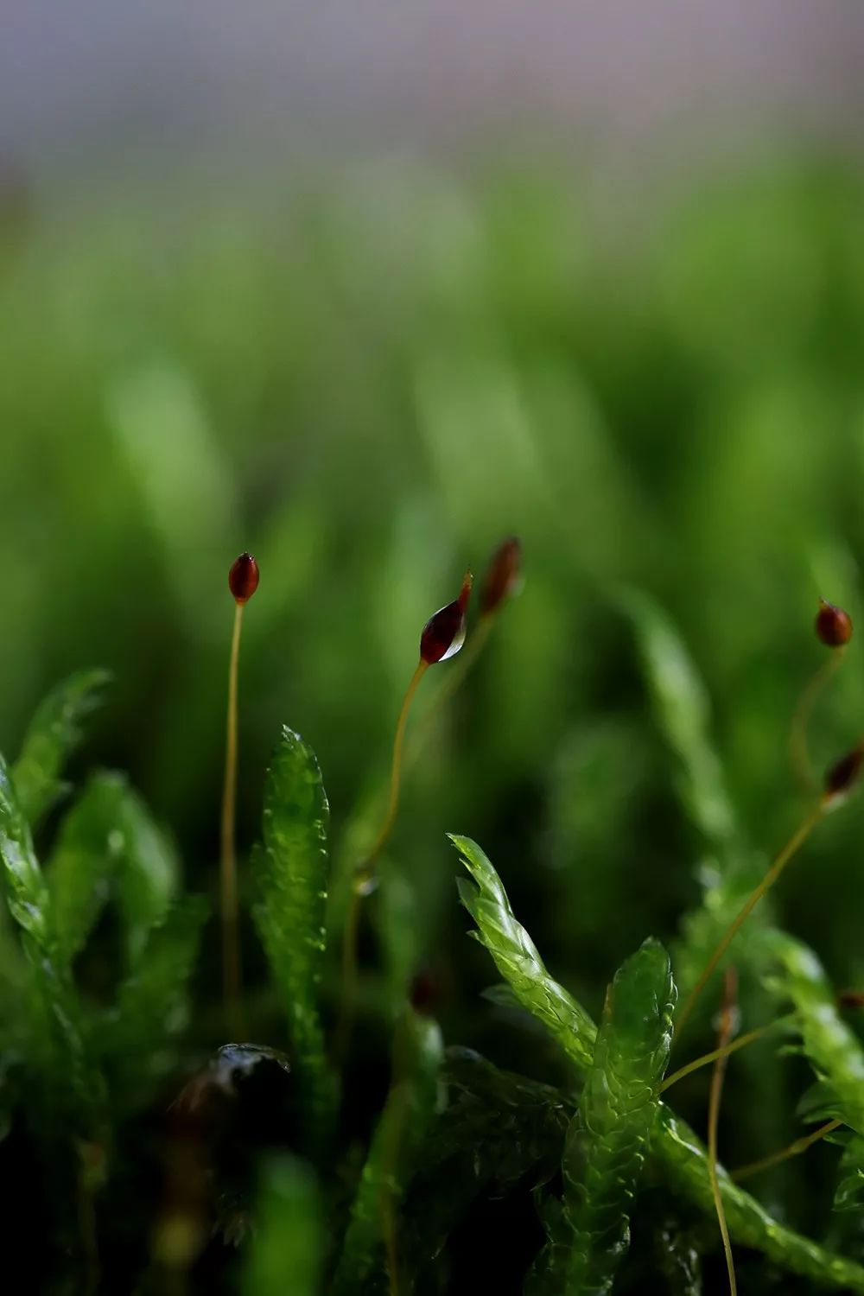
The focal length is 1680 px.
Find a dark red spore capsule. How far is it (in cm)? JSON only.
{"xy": [446, 629], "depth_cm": 4.0}
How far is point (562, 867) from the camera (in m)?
0.05
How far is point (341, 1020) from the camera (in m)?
0.04
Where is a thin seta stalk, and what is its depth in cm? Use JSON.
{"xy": [228, 803], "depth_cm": 4.3}
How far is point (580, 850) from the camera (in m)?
0.05
